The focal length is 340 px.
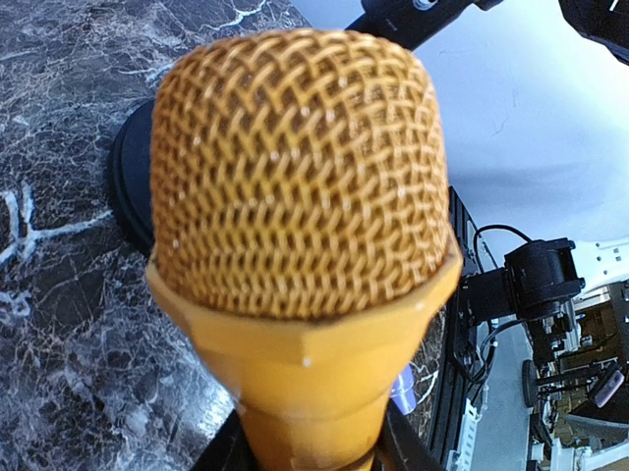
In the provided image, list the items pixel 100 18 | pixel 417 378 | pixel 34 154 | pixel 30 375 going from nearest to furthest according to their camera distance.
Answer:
pixel 30 375 < pixel 34 154 < pixel 100 18 < pixel 417 378

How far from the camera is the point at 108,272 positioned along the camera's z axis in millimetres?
133

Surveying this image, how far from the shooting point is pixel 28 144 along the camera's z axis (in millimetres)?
116

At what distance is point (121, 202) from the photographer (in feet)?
0.442

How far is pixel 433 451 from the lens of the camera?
0.267m

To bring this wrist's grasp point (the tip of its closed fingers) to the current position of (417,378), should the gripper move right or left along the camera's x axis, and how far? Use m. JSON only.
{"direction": "right", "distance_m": 0.100}

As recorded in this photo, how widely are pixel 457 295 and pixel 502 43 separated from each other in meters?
0.350

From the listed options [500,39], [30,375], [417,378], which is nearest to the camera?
[30,375]

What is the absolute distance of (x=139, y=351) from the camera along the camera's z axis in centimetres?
13.1

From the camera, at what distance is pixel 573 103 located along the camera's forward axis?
36.7 centimetres

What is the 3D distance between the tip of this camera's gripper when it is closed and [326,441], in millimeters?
35

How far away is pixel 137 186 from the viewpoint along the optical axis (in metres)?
0.137

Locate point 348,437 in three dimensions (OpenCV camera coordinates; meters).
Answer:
(0.009, 0.041, 0.061)

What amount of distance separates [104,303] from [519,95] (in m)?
0.538

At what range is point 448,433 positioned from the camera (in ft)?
0.967

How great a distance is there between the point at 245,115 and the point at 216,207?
0.014 metres

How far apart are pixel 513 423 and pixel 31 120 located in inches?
28.98

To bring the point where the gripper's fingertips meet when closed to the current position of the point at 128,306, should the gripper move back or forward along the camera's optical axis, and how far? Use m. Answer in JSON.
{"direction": "forward", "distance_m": 0.042}

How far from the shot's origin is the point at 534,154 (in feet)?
1.476

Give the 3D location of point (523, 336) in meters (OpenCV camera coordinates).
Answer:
(0.515, 0.234, 0.662)

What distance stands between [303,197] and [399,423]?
0.063 m

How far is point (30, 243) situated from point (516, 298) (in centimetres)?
43.0

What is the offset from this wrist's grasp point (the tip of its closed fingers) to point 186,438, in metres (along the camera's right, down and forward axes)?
(-0.058, 0.039, 0.038)

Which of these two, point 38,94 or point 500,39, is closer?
point 38,94

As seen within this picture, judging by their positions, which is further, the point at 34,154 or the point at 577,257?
the point at 577,257

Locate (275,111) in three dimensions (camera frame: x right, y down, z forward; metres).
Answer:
(-0.004, -0.017, 0.043)

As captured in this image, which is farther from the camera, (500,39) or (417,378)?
(500,39)
